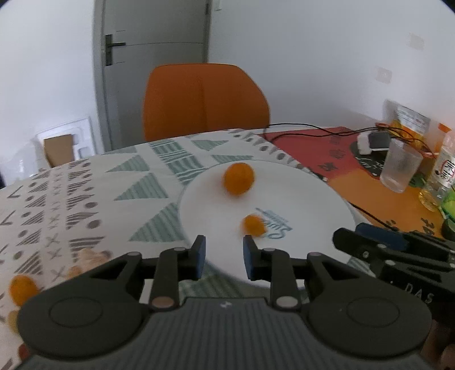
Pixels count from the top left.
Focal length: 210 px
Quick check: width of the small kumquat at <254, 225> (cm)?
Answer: 2.5
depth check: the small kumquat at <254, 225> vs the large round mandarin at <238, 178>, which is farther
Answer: large round mandarin
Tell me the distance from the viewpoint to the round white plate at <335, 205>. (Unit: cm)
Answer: 24.8
